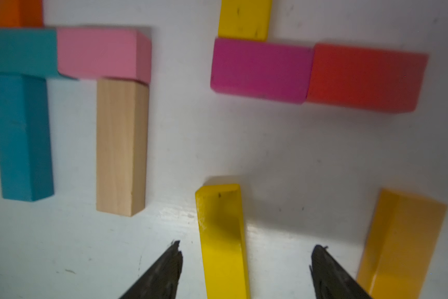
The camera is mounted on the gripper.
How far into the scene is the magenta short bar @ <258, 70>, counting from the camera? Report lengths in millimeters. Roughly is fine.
107
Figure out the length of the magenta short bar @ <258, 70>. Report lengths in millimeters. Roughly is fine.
60
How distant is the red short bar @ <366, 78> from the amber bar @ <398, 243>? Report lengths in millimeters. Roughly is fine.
95
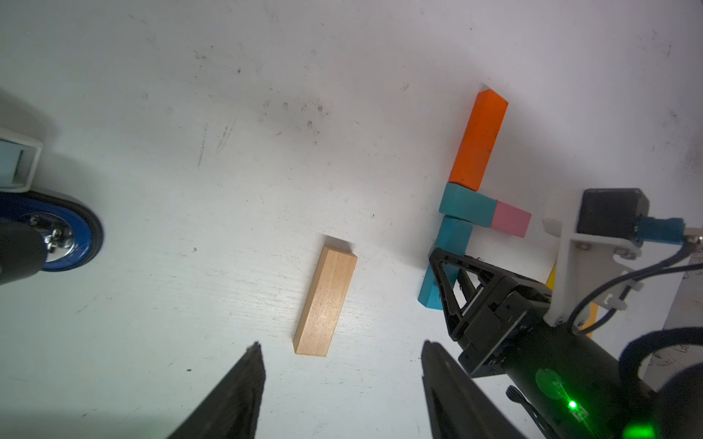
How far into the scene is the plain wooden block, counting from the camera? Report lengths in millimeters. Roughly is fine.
209
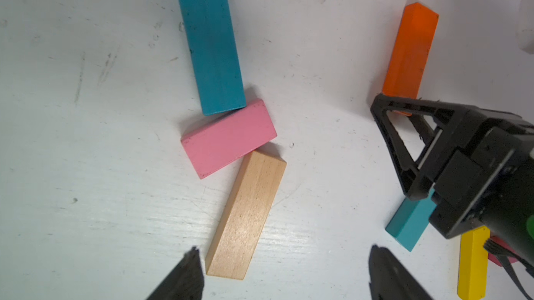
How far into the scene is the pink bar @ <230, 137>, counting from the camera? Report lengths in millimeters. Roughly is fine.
173
